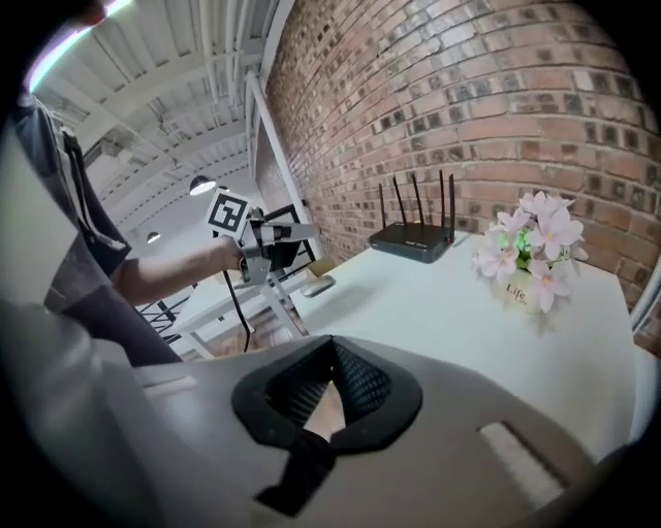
Find the distance between pixel (226, 239) and pixel (410, 303).
A) 172 centimeters
B) 80 centimeters
C) 37 centimeters
Answer: C) 37 centimeters
Tell which is farther away: pixel (410, 303) or pixel (226, 239).
A) pixel (410, 303)
B) pixel (226, 239)
Answer: A) pixel (410, 303)
what is distance of pixel (241, 230) to the camera
A) 14 centimeters
B) 21 centimeters
Answer: B) 21 centimeters
